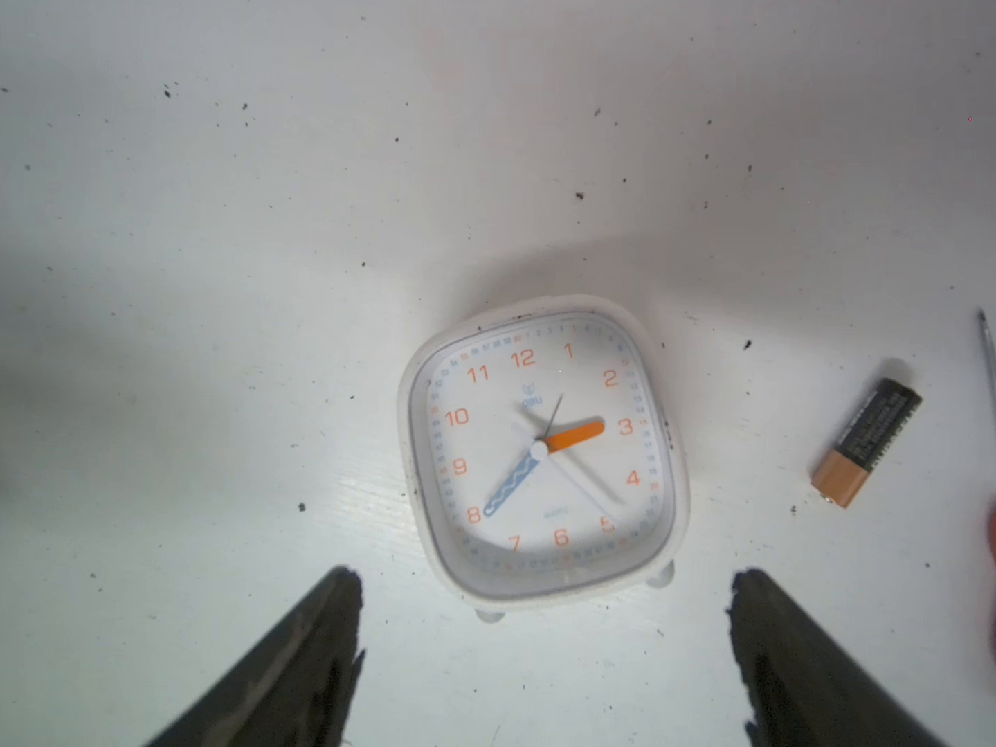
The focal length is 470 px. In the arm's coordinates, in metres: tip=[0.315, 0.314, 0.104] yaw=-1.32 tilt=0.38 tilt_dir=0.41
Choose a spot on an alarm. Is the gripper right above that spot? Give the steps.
Alarm: pixel (544, 452)
Going straight down, the gripper lands at: (551, 474)
Gap right in the image ≈ -0.002 m
Gap up in the image ≈ 0.007 m
Image right, in the arm's axes = (cos(yaw), sin(yaw)) = (cos(-1.32), sin(-1.32)) = (0.248, -0.969)
Image up, in the arm's axes = (-sin(yaw), cos(yaw)) = (0.969, 0.248)
Move = gap right × image right + gap up × image up = -0.002 × (0.248, -0.969) + 0.007 × (0.969, 0.248) = (0.006, 0.004) m
Goal = tip + move = (0.315, 0.314) + (0.006, 0.004) = (0.321, 0.318) m
Length of the move = √(0.006² + 0.004²) = 0.007 m
Lined up (within 0.02 m)? 0.007 < 0.02, so yes
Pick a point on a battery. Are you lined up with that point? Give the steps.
Battery: pixel (867, 444)
Going straight down, the gripper lands at: (551, 474)
Gap right in the image ≈ 0.115 m
Gap up in the image ≈ 0.005 m
Image right, in the arm's axes = (cos(yaw), sin(yaw)) = (cos(-1.32), sin(-1.32)) = (0.248, -0.969)
Image up, in the arm's axes = (-sin(yaw), cos(yaw)) = (0.969, 0.248)
Move = gap right × image right + gap up × image up = 0.115 × (0.248, -0.969) + 0.005 × (0.969, 0.248) = (0.033, -0.110) m
Goal = tip + move = (0.315, 0.314) + (0.033, -0.110) = (0.348, 0.204) m
Length of the move = √(0.033² + (-0.110)²) = 0.115 m
Lined up (within 0.02 m)? 0.115 ≥ 0.02, so no
